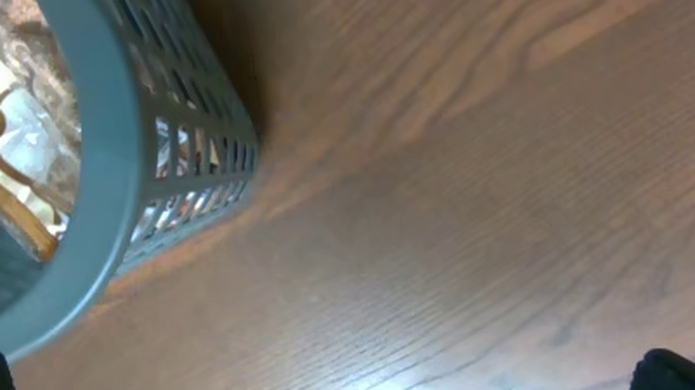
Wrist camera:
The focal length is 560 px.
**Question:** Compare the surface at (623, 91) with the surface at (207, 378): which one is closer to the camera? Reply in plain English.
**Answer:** In the comparison between the surface at (623, 91) and the surface at (207, 378), the closer to the camera is the surface at (623, 91).

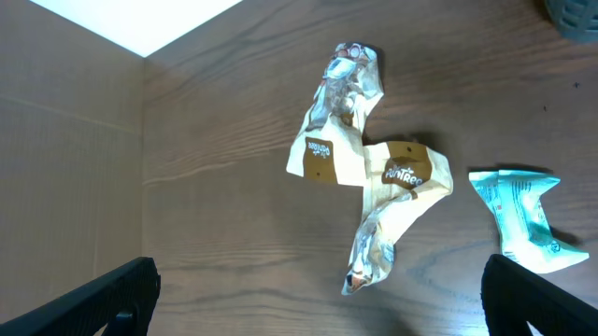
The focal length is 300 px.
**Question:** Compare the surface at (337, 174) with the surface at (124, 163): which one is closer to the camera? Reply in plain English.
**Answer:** In the comparison between the surface at (337, 174) and the surface at (124, 163), the closer to the camera is the surface at (337, 174).

